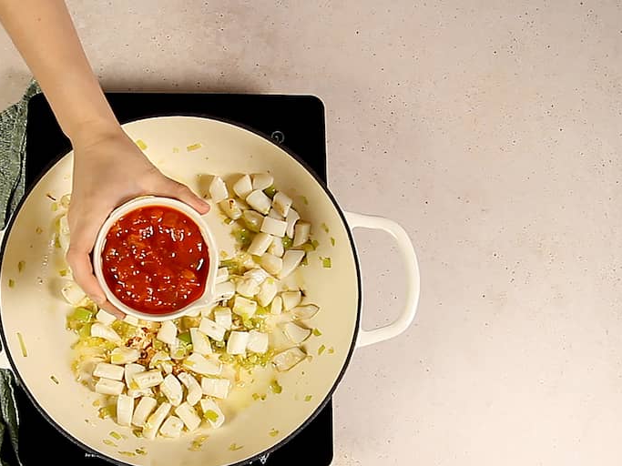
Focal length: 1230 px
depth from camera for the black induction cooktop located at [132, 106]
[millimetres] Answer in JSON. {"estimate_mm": 1140}
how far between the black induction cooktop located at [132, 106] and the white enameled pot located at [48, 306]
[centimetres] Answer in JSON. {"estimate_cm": 20.7}
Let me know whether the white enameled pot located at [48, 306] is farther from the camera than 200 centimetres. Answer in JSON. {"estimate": false}
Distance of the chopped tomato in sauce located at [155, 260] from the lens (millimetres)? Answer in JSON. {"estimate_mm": 948}
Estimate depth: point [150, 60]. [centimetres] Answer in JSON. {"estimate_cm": 118.5}
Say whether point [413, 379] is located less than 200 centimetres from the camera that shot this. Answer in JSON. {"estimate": true}
